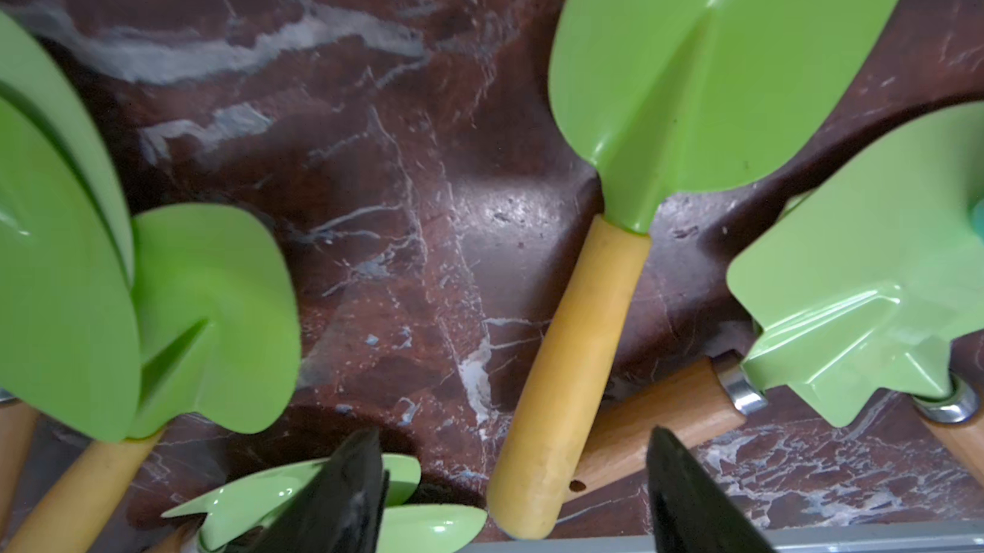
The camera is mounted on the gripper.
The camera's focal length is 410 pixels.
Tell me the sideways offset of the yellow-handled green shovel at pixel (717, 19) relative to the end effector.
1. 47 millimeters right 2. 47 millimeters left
1
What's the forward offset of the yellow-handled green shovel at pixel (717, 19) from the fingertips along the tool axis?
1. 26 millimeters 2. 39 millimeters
2
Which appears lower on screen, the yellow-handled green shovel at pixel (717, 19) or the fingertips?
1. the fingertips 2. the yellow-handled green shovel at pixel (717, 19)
1
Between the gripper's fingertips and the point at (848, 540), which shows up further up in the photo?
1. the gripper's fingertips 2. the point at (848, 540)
1
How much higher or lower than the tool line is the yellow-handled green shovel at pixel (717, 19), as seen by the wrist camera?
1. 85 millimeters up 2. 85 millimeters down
1
